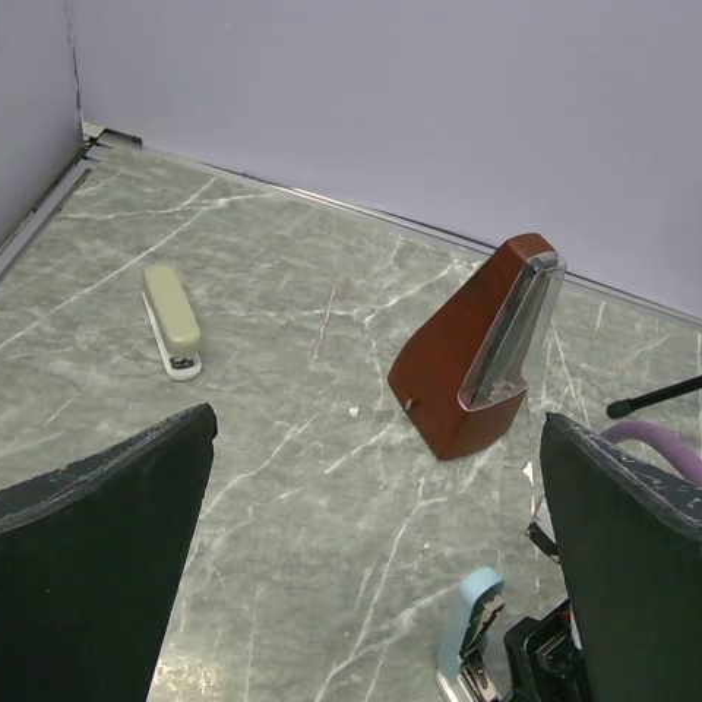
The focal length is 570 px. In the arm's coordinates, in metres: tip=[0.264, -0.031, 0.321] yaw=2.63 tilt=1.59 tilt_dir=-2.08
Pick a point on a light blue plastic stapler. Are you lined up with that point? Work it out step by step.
Light blue plastic stapler: at (464, 680)
Where the gripper would land if lowered vertically: (233, 674)
Error right in the image ≈ 0.156 m
Error up in the image ≈ 0.004 m
Image right, in the arm's axes = (cos(yaw), sin(yaw)) = (cos(2.63), sin(2.63)) = (-0.872, 0.490)
Image up, in the arm's axes = (-sin(yaw), cos(yaw)) = (-0.490, -0.872)
Move = error right × image right + error up × image up = 0.156 × (-0.872, 0.490) + 0.004 × (-0.490, -0.872) = (-0.138, 0.073) m
Goal = tip + move = (0.264, -0.031) + (-0.138, 0.073) = (0.126, 0.042) m
Distance to move = √((-0.138)² + 0.073²) = 0.156 m
Lined up (within 0.02 m)? 0.156 ≥ 0.02, so no
